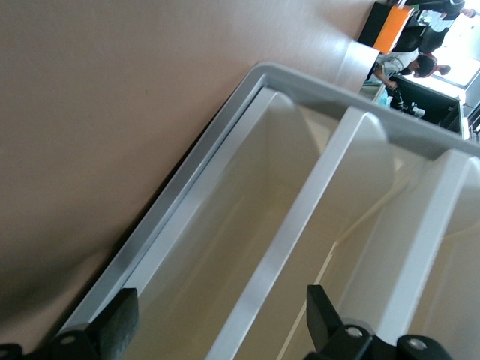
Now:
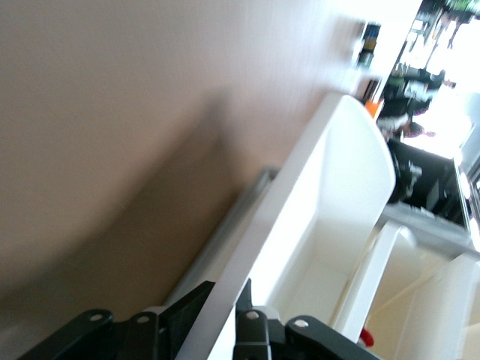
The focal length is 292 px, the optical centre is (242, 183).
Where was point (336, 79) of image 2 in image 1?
out of view
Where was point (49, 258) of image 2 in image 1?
out of view
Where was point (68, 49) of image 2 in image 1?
out of view
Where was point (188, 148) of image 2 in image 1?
out of view
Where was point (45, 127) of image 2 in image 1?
out of view
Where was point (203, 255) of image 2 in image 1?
[161, 194]
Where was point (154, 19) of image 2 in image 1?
out of view
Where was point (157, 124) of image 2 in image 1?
out of view
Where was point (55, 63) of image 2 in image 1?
out of view
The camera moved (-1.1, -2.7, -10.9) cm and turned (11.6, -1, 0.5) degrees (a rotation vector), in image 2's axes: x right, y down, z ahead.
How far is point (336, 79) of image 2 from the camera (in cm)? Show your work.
In image 1: out of view, so can't triangulate
Depth by eye ≈ 48.5 cm
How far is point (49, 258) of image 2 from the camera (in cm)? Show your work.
In image 1: out of view, so can't triangulate
Depth by eye ≈ 14.3 cm
